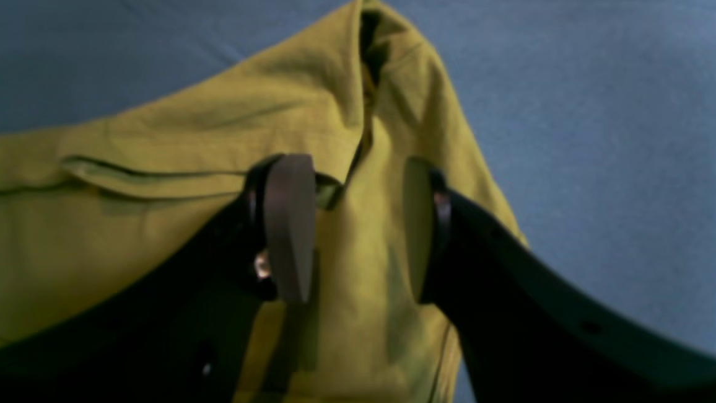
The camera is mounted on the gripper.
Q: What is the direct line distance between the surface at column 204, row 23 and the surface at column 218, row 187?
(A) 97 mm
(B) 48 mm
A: A
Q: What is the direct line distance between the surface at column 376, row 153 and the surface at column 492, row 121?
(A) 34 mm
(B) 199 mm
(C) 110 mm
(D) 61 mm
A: D
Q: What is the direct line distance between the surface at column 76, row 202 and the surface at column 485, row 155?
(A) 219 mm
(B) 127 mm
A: A
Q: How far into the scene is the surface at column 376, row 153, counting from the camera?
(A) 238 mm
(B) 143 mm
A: B
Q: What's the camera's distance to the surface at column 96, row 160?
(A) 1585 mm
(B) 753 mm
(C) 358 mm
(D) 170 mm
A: D
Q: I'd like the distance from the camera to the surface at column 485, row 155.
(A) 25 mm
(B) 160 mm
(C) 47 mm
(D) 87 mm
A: B
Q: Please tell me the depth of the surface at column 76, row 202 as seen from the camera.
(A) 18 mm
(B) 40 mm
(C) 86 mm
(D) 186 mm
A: D
